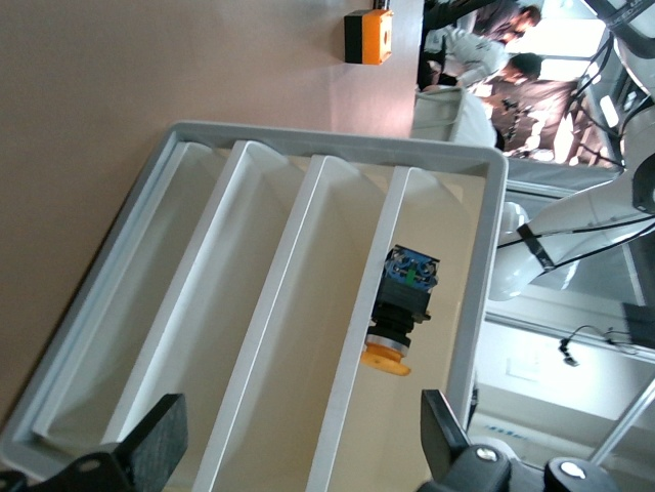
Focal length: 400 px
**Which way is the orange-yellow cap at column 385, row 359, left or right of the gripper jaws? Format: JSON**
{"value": "right"}

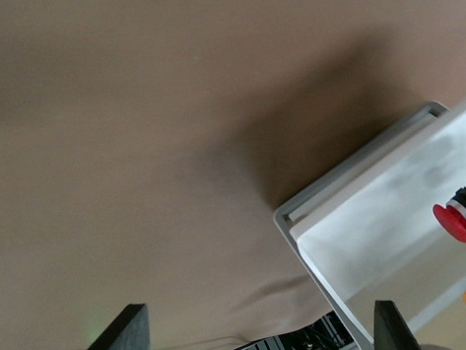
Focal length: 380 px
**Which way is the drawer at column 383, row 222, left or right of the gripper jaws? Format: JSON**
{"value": "right"}

